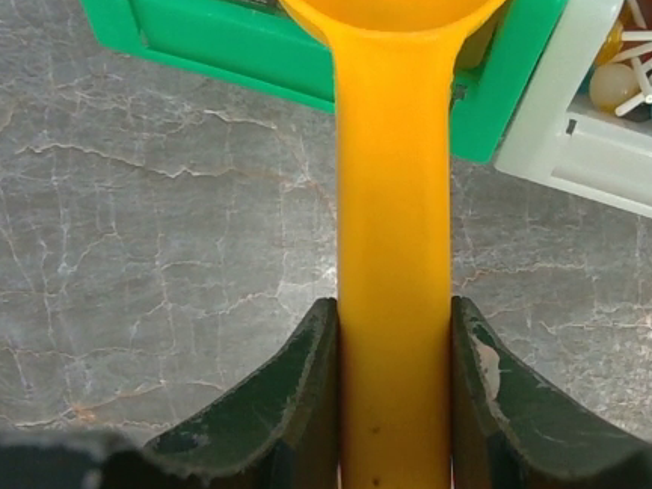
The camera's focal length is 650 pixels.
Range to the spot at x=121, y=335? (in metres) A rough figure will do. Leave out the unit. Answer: 0.25
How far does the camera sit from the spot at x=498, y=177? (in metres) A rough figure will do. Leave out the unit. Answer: 0.21
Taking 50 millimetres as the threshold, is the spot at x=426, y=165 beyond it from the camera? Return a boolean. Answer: true
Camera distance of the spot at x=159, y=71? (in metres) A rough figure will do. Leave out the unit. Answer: 0.23
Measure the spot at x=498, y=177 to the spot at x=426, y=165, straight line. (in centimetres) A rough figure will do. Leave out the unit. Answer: 10
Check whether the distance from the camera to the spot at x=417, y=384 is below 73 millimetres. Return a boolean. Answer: false
